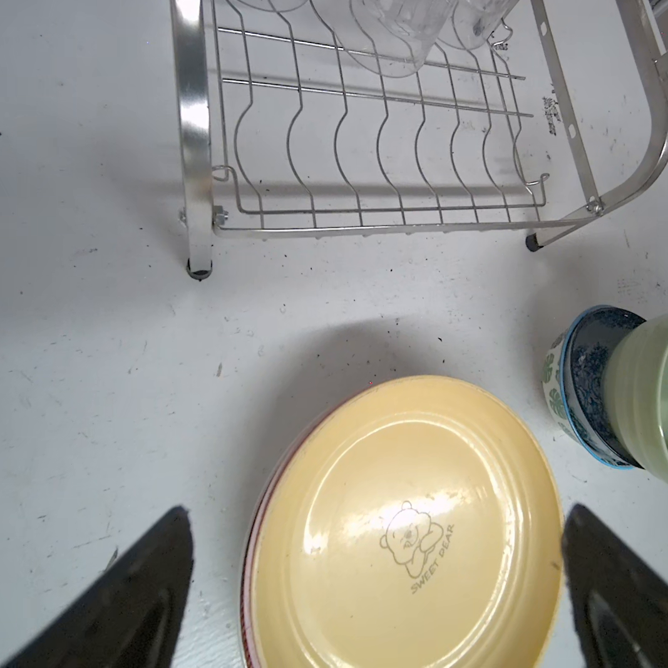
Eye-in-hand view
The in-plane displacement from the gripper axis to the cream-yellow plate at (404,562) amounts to 0.8 inches to the right and 7.1 inches down.
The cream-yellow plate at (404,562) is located 8.2 inches from the end effector's fingertips.
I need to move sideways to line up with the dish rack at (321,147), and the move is 1.6 inches to the left.
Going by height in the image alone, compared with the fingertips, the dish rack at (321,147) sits higher.
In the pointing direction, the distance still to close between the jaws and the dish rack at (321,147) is 11.7 inches.
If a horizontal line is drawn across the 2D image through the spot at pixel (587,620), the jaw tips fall above it.
